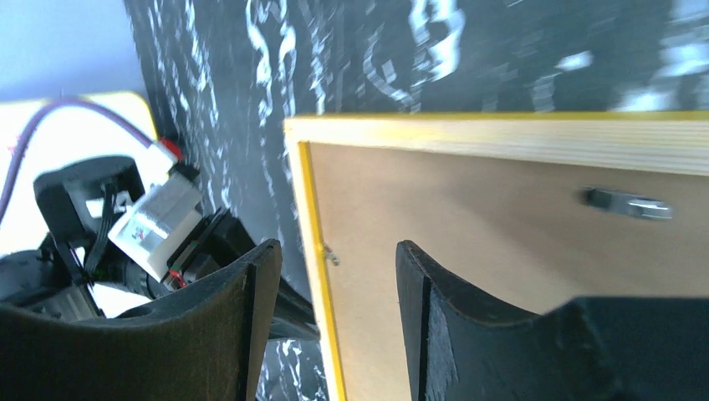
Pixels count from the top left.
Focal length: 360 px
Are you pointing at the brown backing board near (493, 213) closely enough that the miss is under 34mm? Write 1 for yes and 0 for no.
0

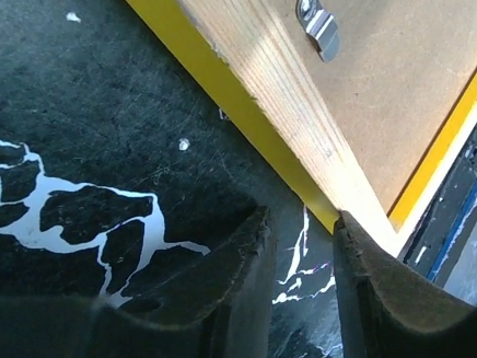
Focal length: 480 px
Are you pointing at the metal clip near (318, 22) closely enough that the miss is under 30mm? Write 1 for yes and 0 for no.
0

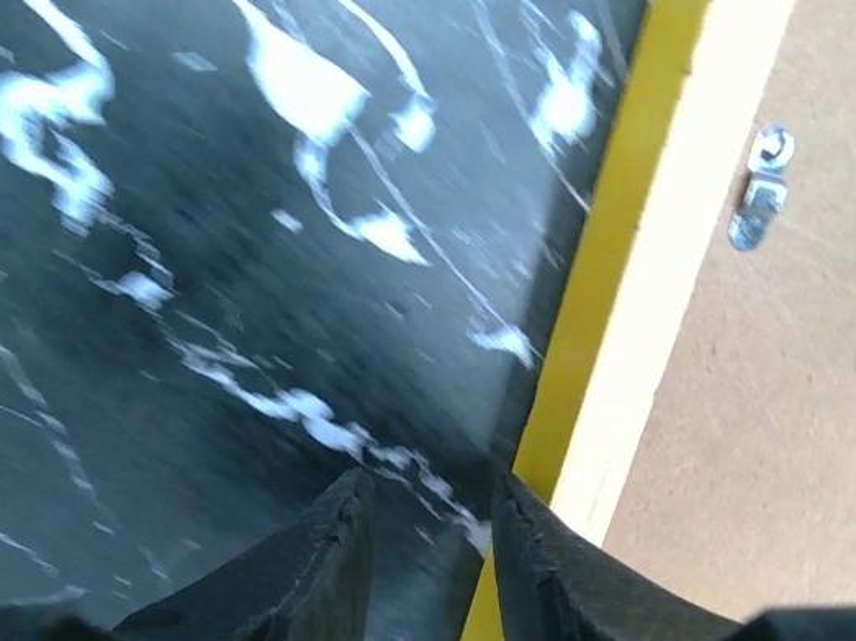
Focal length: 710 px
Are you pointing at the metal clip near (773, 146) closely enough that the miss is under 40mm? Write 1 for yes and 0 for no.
0

